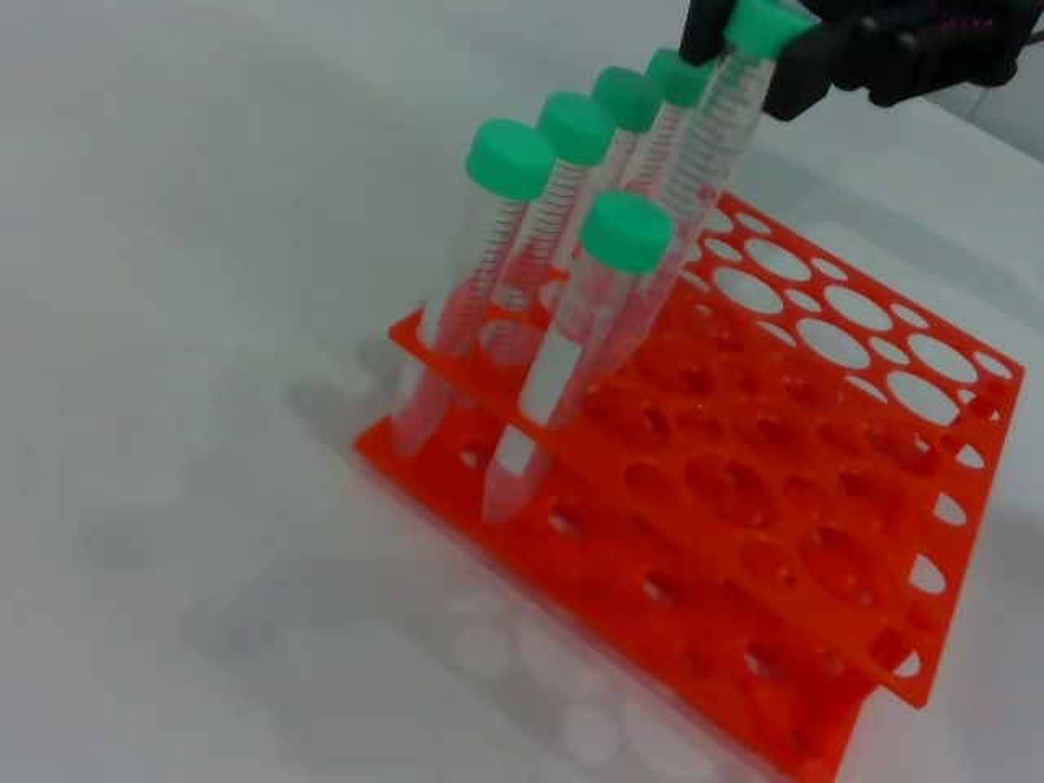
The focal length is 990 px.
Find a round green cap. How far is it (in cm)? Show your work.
Position in the image: (625, 93)
Opposite edges: (595, 84), (656, 114)
Size in pixels = sqrt((656 - 595)**2 + (114 - 84)**2) = 68 px
True size ~ 2.0 cm
Distance from the camera = focal length * true size / size in pixels = 990 * 2.0 / 68 = 29.1 cm
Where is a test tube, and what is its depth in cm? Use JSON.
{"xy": [509, 159], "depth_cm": 23.4}
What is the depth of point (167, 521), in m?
0.268
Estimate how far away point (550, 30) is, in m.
0.643
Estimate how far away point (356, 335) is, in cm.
35.0
